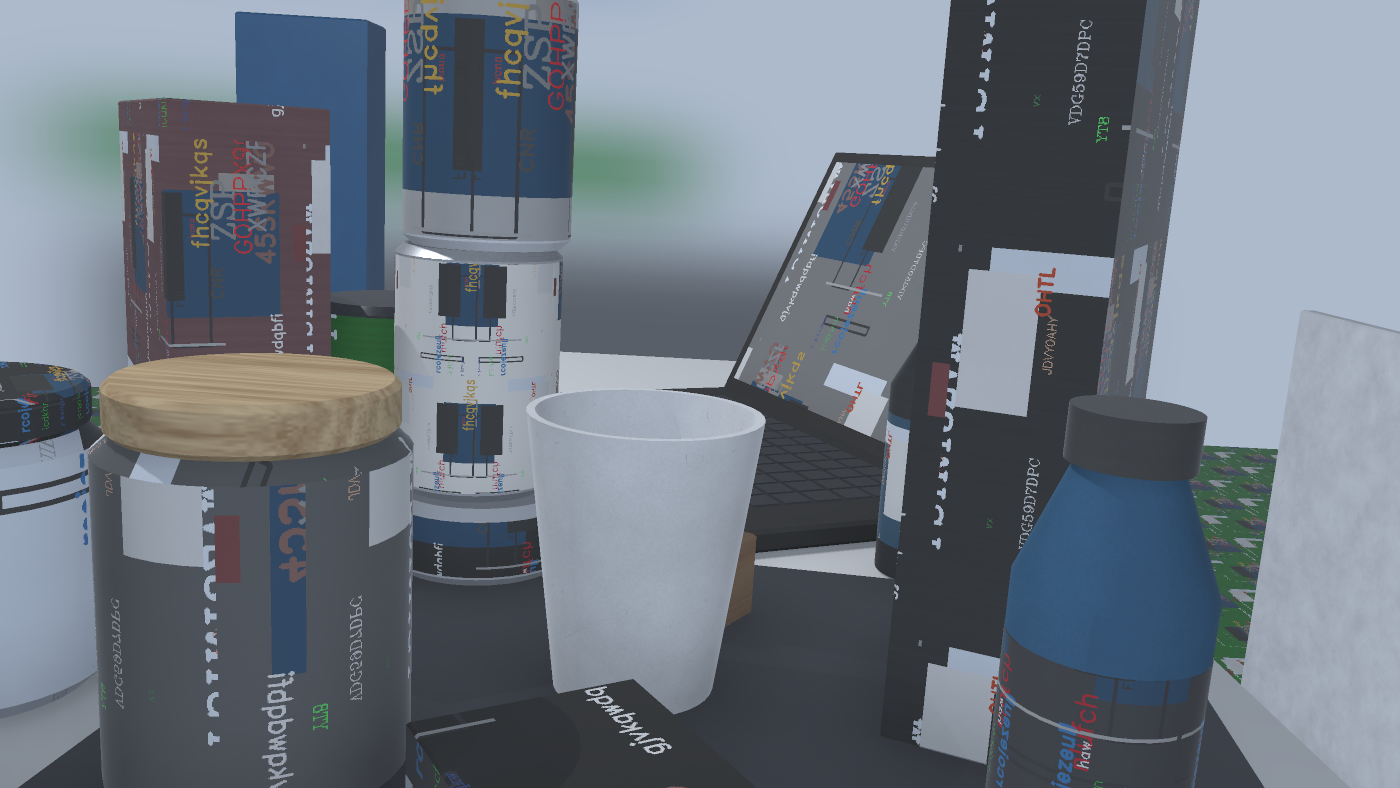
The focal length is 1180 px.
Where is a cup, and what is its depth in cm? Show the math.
Pixel: (640, 533)
Edge pixels: (538, 526), (736, 562)
Size in the image = √((736 − 538)² + (562 − 526)²) = 201 px
Actual size ≈ 6.8 cm
Distance = focal length × actual size ÷ size in the image = 1180 × 6.8 ÷ 201 = 39.9 cm
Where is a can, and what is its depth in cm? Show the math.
Pixel: (474, 364)
Edge pixels: (470, 501), (479, 251)
Size in the image = √((479 − 470)² + (501 − 251)²) = 250 px
Actual size ≈ 10.8 cm
Distance = focal length × actual size ÷ size in the image = 1180 × 10.8 ÷ 250 = 51.0 cm
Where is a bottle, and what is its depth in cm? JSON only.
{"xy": [1111, 611], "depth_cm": 25.9}
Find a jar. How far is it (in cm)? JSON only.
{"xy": [252, 572], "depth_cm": 30.3}
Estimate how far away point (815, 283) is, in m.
0.882
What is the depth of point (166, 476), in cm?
29.8
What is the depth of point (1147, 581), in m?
0.259
